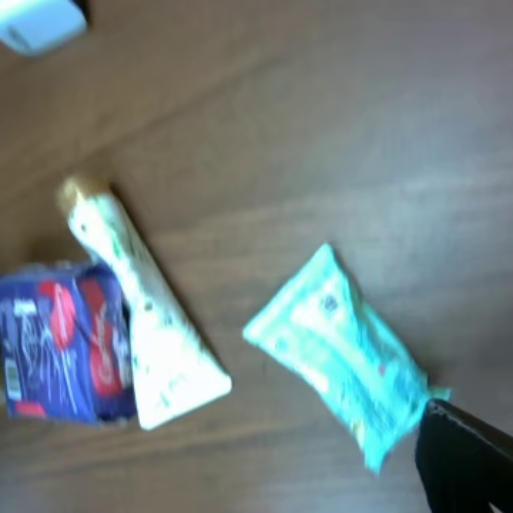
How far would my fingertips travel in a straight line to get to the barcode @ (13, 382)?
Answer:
13.7 inches
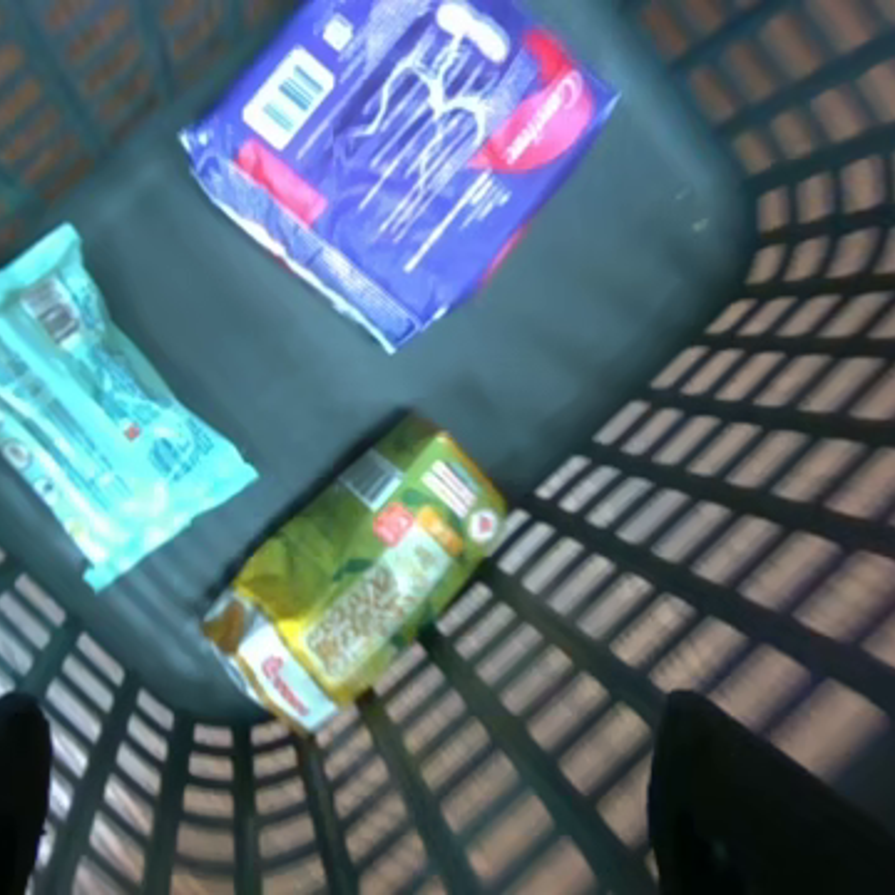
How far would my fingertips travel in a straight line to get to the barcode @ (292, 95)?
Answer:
10.2 inches
